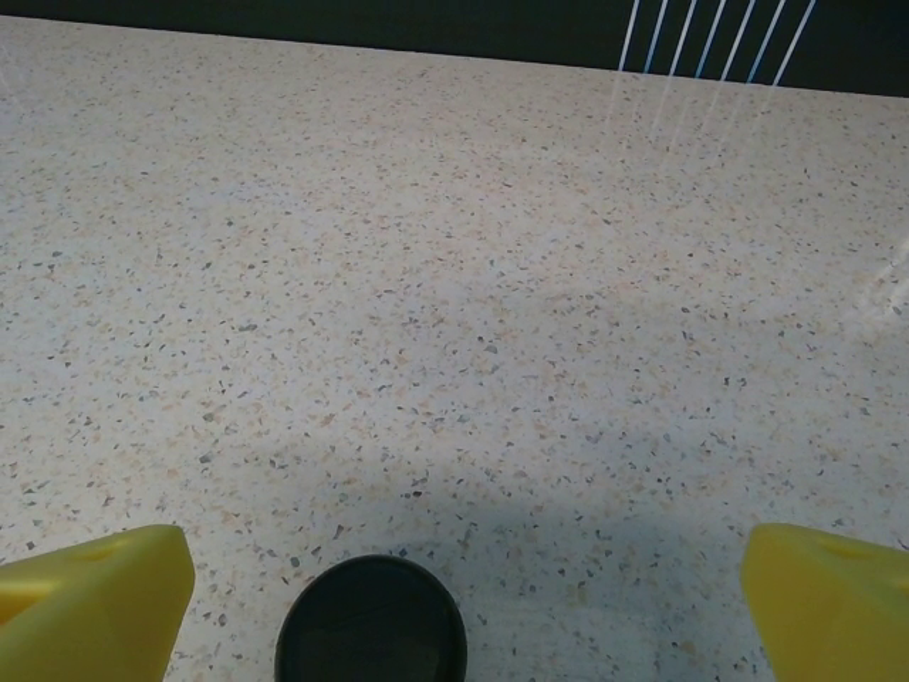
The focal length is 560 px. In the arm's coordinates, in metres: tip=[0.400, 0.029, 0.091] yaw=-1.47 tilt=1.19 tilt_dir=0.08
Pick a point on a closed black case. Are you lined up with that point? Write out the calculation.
Closed black case: at (371, 620)
Spot straight below the gripper: (452, 649)
Gap right in the image ≈ -0.020 m
Gap up in the image ≈ 0.006 m
Image right, in the arm's axes = (cos(yaw), sin(yaw)) = (cos(-1.47), sin(-1.47)) = (0.101, -0.995)
Image up, in the arm's axes = (-sin(yaw), cos(yaw)) = (0.995, 0.101)
Move = gap right * image right + gap up * image up = -0.020 * (0.101, -0.995) + 0.006 * (0.995, 0.101) = (0.004, 0.021) m
New position = tip + move = (0.400, 0.029) + (0.004, 0.021) = (0.404, 0.050) m
Length of the move = sqrt(0.004^2 + 0.021^2) = 0.021 m
Lined up (within 0.02 m)? 0.021 >= 0.02, so no
